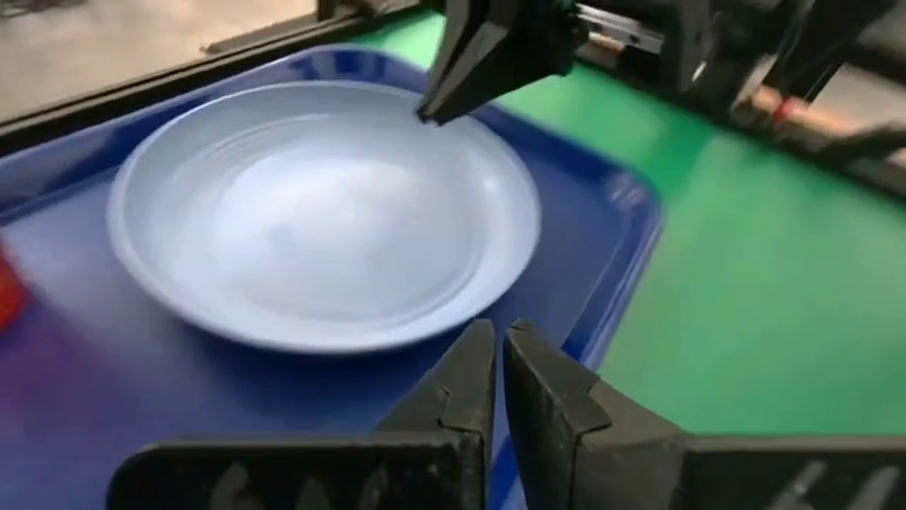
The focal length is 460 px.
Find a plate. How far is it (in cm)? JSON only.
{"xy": [326, 224], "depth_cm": 30.4}
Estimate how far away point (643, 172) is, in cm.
42.0
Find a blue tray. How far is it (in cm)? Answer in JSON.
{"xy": [121, 381], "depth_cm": 21.7}
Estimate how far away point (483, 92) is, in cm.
23.5
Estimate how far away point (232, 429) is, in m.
0.21
